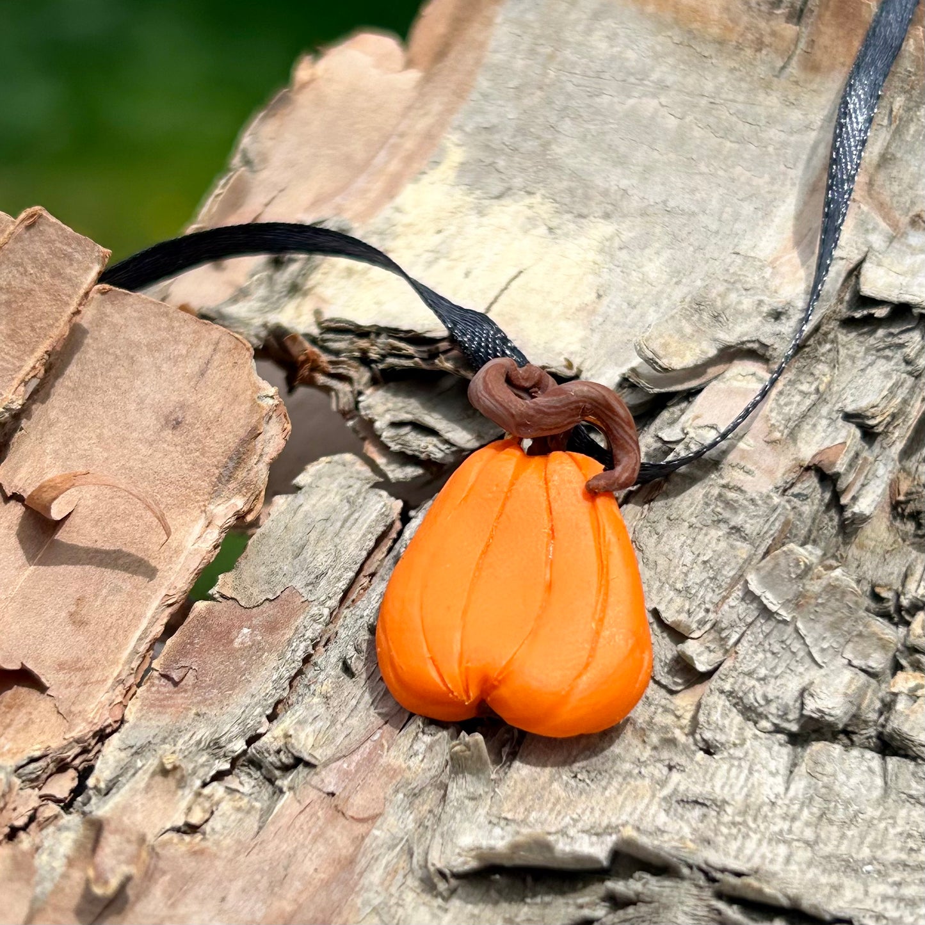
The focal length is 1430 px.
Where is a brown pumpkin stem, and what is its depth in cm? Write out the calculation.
Location: (558, 415)
Edge pixels: (476, 374), (639, 455)
Size in pixels = sqrt((639 - 476)^2 + (455 - 374)^2) = 182 px
Real size: about 1.5 cm
Distance from the camera = focal length * real size / size in pixels = 1430 * 1.5 / 182 = 11.8 cm
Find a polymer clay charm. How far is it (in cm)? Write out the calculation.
Location: (523, 573)
Edge pixels: (501, 717), (554, 381)
Size in pixels = sqrt((554 - 501)^2 + (717 - 381)^2) = 340 px
Real size: about 2.7 cm
Distance from the camera = focal length * real size / size in pixels = 1430 * 2.7 / 340 = 11.4 cm
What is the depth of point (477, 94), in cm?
16.0
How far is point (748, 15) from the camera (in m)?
0.15
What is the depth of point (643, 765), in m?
0.11
